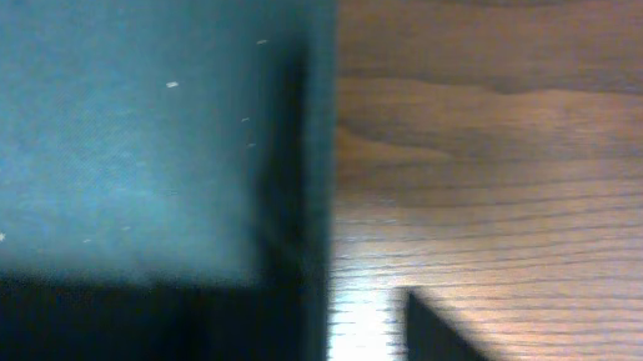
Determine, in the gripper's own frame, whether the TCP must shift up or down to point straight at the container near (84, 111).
Shift up.
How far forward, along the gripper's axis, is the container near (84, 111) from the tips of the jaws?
Something like 5.5 cm.
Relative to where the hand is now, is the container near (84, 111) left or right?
left
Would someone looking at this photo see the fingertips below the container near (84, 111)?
Yes.
